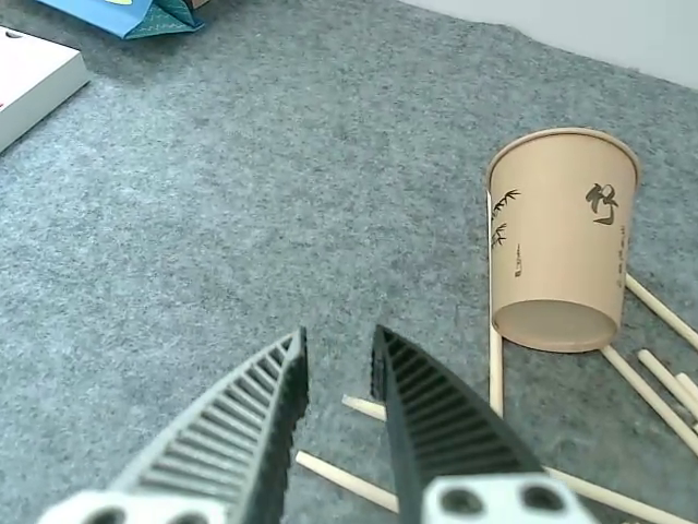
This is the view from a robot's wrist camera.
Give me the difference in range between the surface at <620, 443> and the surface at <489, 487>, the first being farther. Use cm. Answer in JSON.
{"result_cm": 14}
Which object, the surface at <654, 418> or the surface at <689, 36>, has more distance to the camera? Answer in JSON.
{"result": "surface at <689, 36>"}
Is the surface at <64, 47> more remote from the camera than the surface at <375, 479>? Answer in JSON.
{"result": true}
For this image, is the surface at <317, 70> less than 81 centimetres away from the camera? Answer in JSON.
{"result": true}
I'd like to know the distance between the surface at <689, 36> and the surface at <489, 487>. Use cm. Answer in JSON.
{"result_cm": 43}
